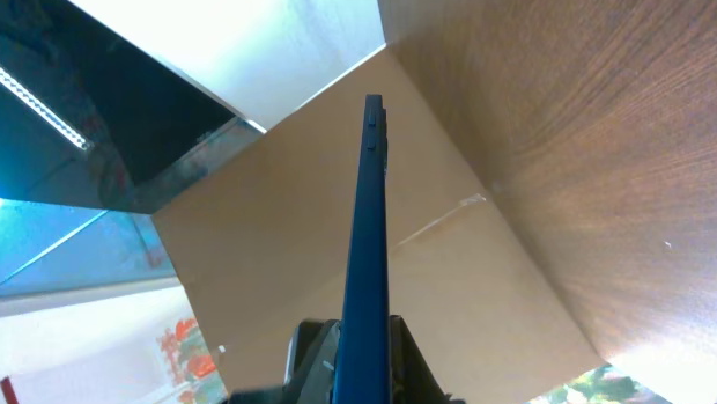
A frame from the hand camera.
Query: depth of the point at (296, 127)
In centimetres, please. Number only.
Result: 91.9
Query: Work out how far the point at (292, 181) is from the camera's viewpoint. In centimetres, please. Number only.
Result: 91.2
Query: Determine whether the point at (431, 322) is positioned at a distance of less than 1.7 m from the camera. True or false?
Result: True.
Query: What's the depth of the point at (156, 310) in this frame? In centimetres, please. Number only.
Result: 178.8
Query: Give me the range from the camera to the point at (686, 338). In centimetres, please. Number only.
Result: 37.9
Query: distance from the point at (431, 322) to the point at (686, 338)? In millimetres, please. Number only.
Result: 479
